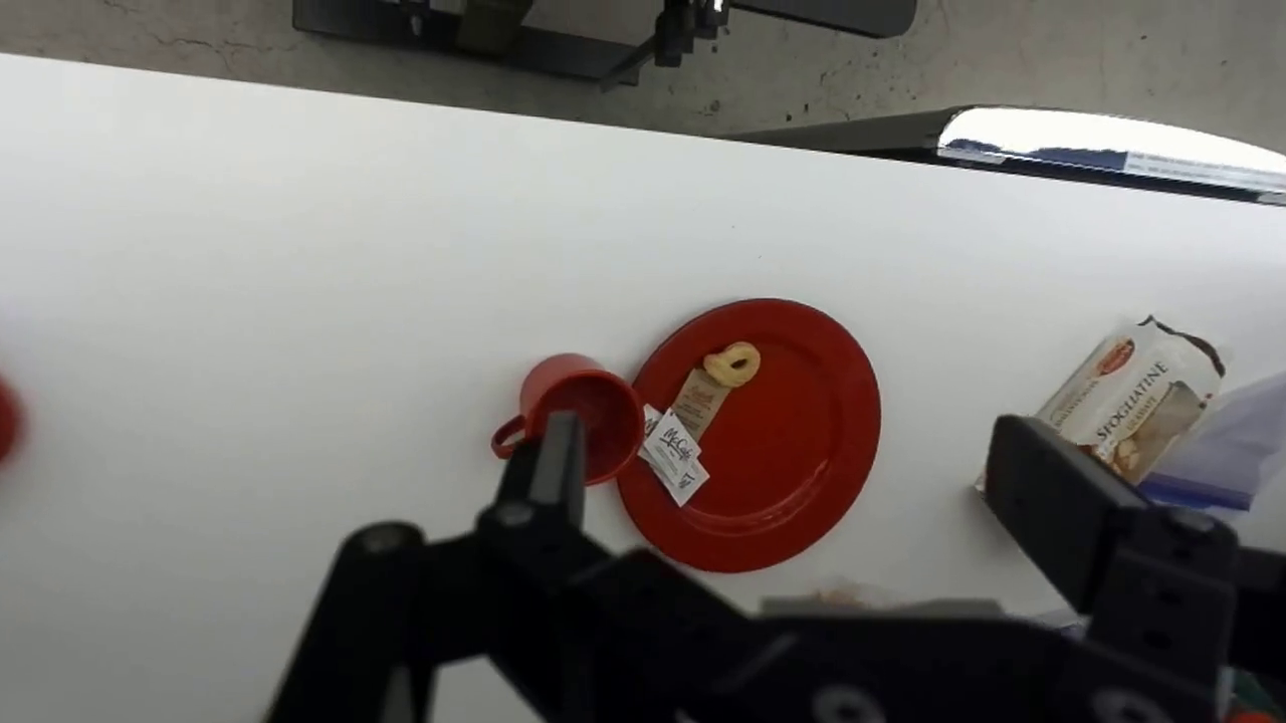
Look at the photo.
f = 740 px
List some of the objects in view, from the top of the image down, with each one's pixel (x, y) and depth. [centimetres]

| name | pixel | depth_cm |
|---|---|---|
| sfogliatine pastry package | [1149, 381] | 68.2 |
| clear plastic bag | [1238, 446] | 79.3 |
| red plate | [788, 452] | 69.1 |
| white sugar packet | [681, 485] | 64.1 |

